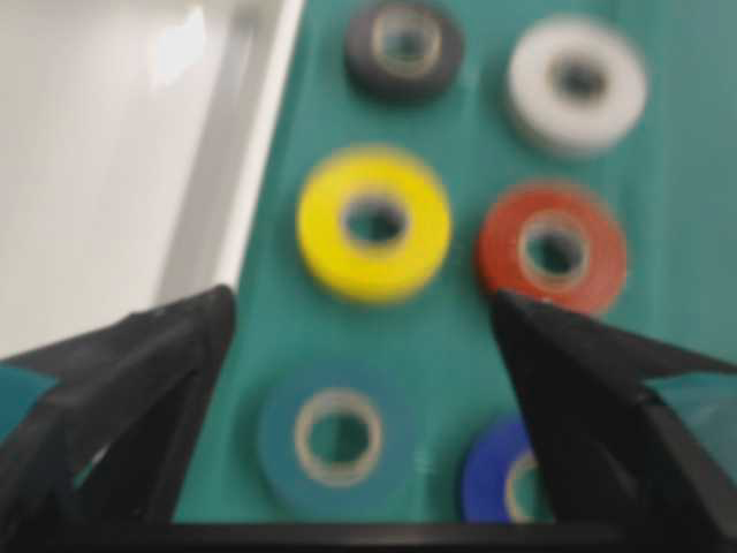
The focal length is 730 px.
<question>Could you check which is nearer to the camera, pixel 622,165 or the tape @ 336,436?</question>
<answer>The tape @ 336,436, it seems.</answer>
<question>Compute the norm of the vector from the tape @ 336,436 to pixel 643,217. Measure in inches.</question>
<answer>Best guess: 8.2 inches.</answer>
<question>How far is pixel 302,128 from pixel 183,22? Measure in inches.</question>
<answer>Straight line: 3.8 inches.</answer>
<question>What's the distance to pixel 194,519 from the camera position? Measure in inches.</question>
<answer>Close to 12.9 inches.</answer>
<question>Pixel 389,341: less than 6 inches from camera? True or false?</question>
<answer>false</answer>
